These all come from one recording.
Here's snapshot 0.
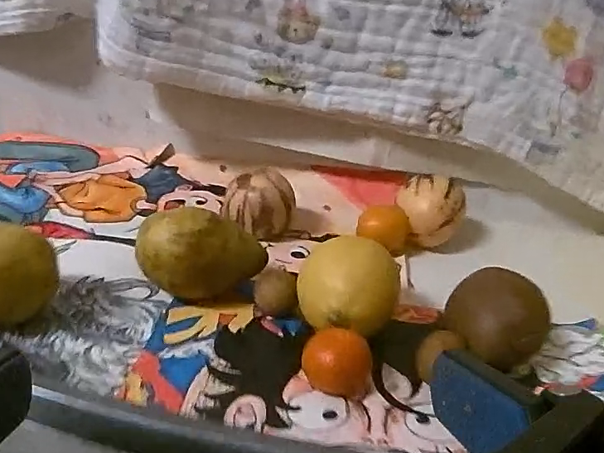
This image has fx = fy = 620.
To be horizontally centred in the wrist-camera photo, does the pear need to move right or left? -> right
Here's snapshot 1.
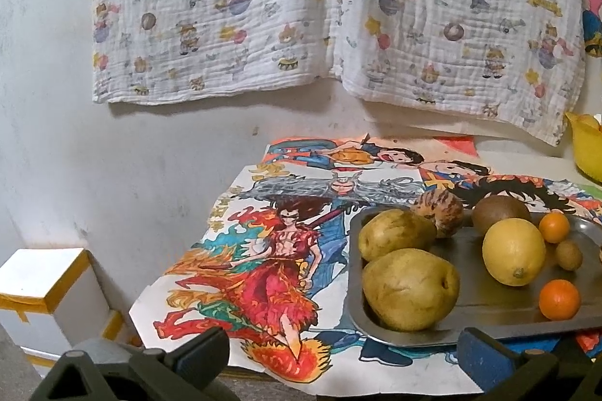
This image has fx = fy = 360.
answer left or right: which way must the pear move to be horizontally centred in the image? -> left
